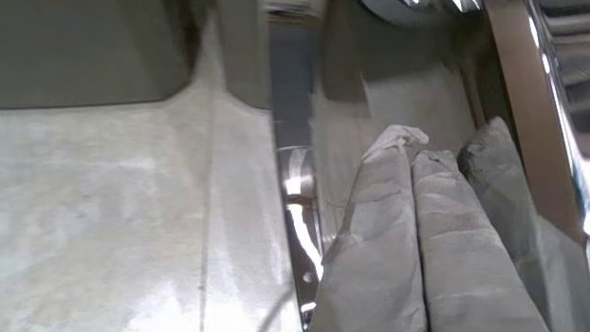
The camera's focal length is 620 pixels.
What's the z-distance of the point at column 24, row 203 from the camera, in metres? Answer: It's about 0.951 m away.
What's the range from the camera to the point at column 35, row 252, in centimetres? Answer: Depth: 93.5 cm.
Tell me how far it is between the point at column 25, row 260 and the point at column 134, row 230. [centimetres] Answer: They're about 15.9 cm apart.
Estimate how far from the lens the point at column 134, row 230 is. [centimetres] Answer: It's 94.6 cm away.
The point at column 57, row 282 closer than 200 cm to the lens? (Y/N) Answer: Y
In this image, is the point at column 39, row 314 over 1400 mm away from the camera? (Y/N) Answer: N
